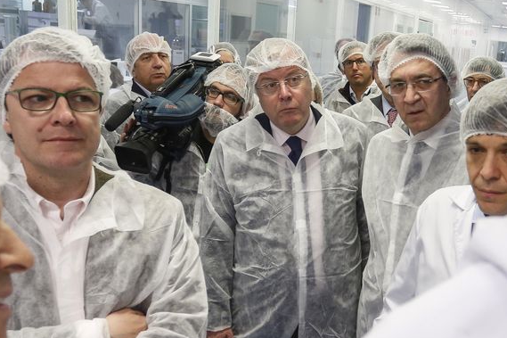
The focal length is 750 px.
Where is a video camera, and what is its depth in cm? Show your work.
Location: (164, 120)
Endpoints: (130, 171), (208, 53)
Size in pixels = √((208 − 130)² + (171 − 53)²) = 141 px
Physical size ≈ 40.5 cm
Depth = focal length × physical size ÷ size in pixels = 750 × 40.5 ÷ 141 = 215.4 cm
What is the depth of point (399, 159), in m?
1.94
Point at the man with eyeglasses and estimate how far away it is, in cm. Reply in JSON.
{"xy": [86, 264], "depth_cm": 123.8}
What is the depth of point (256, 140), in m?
1.94
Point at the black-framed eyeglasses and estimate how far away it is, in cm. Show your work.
Location: (52, 97)
Endpoints: (8, 93), (102, 101)
Size in pixels = √((102 − 8)² + (101 − 93)²) = 94 px
Physical size ≈ 16.3 cm
Depth = focal length × physical size ÷ size in pixels = 750 × 16.3 ÷ 94 = 130.1 cm
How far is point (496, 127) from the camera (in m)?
1.41
